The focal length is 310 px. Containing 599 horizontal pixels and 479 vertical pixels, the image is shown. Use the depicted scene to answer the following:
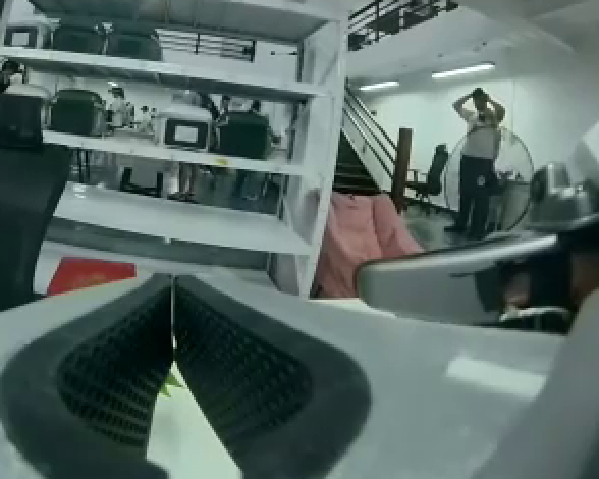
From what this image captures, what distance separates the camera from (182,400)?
0.449m

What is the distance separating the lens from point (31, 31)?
0.935m

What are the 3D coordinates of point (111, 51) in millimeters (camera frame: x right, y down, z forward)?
(-916, -925, 1153)

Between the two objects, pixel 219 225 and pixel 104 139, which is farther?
pixel 219 225

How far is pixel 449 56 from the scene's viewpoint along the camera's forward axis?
456.1 centimetres

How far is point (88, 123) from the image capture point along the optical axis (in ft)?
4.140

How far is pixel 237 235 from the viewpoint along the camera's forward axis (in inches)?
69.72

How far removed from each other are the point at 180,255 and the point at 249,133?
1143mm

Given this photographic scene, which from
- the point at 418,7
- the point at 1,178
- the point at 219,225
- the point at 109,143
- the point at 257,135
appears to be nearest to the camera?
the point at 1,178

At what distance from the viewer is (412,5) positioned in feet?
15.069

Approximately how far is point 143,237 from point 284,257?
1022 millimetres

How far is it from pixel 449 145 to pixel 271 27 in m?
4.442

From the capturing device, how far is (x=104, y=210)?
58.90 inches

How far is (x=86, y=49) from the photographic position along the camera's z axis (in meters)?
1.103

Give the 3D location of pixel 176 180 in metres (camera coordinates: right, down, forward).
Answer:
(-1.373, -0.628, 3.321)

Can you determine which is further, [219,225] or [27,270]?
[219,225]

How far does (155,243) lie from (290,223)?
0.982 metres

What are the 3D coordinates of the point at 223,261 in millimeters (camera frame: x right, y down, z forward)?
(-555, 183, 2371)

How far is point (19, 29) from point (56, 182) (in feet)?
4.055

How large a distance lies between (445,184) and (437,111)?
1.273 meters

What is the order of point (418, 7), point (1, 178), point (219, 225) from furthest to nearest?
point (418, 7) → point (219, 225) → point (1, 178)

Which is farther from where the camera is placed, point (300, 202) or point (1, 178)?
point (300, 202)

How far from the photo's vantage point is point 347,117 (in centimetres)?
590.5
